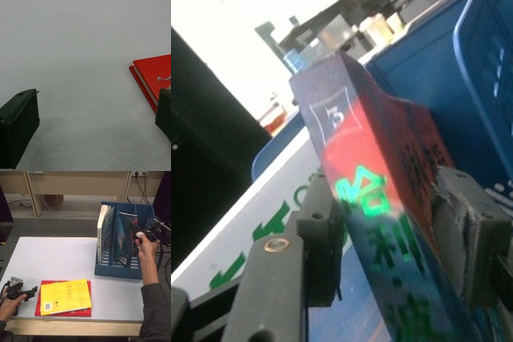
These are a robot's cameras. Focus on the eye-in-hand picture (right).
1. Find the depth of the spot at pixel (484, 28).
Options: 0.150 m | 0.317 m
0.150 m
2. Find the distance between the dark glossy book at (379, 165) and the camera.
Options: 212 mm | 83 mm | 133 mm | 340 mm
83 mm
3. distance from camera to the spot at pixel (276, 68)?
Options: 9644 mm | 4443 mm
4443 mm
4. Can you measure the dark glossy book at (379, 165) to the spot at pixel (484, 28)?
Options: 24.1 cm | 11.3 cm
11.3 cm
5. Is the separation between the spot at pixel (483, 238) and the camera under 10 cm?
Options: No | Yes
Yes
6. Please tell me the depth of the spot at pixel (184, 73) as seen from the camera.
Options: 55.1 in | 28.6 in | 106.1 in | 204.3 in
55.1 in
